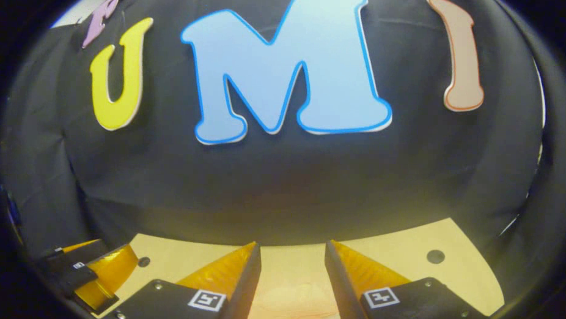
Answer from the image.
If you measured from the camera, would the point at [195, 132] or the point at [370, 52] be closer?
the point at [370, 52]
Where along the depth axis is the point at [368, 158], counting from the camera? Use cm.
about 33.4 cm
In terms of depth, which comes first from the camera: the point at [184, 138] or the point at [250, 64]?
the point at [250, 64]
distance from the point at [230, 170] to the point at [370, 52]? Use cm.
about 34.2 cm
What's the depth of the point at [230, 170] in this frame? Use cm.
about 36.3 cm
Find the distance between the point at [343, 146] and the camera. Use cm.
about 32.4 cm
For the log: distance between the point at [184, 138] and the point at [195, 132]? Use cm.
about 2.9 cm
